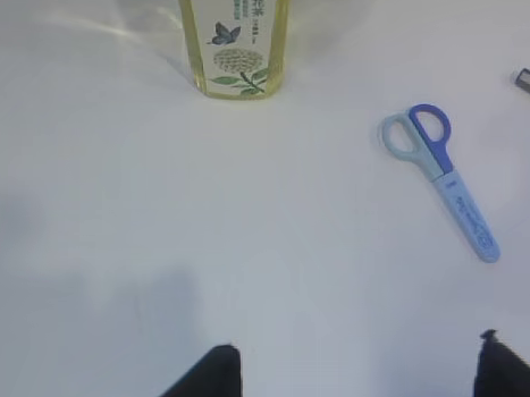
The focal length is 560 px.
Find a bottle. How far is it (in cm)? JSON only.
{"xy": [236, 22], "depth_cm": 29.8}
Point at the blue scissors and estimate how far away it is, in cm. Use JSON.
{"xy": [430, 153], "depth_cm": 38.9}
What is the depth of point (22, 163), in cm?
34.5
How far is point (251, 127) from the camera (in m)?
0.377
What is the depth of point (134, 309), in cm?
33.3
